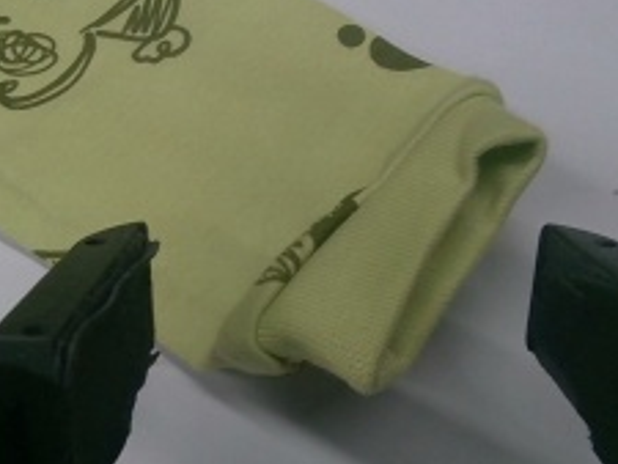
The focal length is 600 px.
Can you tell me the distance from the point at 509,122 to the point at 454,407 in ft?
0.18

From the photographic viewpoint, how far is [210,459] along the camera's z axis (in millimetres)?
117

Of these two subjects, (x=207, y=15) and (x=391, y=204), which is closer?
(x=391, y=204)

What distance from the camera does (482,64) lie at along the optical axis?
15.0 centimetres

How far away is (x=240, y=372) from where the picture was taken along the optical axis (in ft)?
0.41

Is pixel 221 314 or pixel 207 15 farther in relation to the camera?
pixel 207 15

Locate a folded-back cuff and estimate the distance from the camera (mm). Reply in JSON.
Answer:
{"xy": [396, 286], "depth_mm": 101}

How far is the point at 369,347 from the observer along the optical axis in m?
0.10

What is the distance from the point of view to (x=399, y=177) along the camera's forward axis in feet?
0.37

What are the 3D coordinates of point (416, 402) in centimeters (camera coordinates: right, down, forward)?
(2.1, 3.4, 12.0)

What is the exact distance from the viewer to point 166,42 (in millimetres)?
153

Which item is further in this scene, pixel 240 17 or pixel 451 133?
pixel 240 17

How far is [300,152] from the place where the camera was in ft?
0.46

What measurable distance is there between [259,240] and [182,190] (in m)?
0.02

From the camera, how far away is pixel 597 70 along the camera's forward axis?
0.486ft

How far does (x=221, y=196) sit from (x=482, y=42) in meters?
0.08

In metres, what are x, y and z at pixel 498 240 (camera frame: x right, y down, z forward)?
(0.041, 0.002, 0.132)

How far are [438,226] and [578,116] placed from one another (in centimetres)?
6.3
